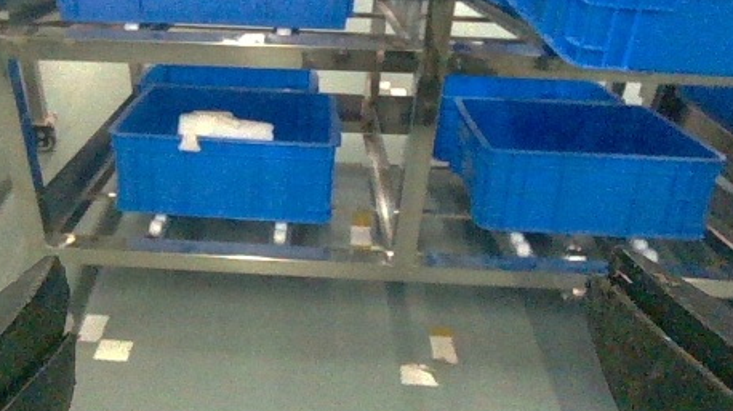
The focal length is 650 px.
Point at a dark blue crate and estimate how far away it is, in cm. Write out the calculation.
Pixel: (277, 181)
Edge pixels: (115, 147), (333, 159)
Size in pixels = sqrt((333 - 115)^2 + (159 - 147)^2) = 218 px
Physical size ≈ 40.0 cm
Depth = focal length * physical size / size in pixels = 650 * 40.0 / 218 = 119.3 cm
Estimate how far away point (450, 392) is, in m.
1.23
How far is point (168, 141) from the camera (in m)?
1.17
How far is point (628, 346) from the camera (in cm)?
9.4
